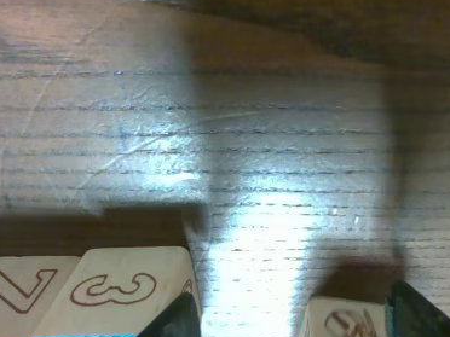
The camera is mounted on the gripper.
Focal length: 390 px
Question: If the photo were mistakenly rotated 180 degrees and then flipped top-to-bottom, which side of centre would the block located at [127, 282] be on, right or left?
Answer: right

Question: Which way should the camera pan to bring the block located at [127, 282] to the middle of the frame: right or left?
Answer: left

